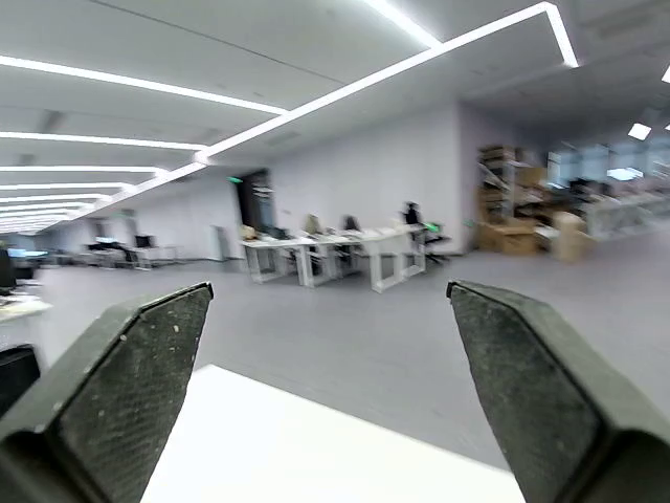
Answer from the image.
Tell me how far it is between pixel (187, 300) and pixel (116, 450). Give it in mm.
37 millimetres

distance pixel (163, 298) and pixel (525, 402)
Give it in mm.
83 millimetres

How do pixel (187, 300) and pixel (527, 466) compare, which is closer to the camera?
pixel (527, 466)

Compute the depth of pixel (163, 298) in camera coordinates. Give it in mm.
77 millimetres

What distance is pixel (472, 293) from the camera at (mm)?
84 millimetres

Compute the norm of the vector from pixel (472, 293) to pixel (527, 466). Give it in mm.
39 millimetres

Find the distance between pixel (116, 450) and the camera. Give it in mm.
60 millimetres

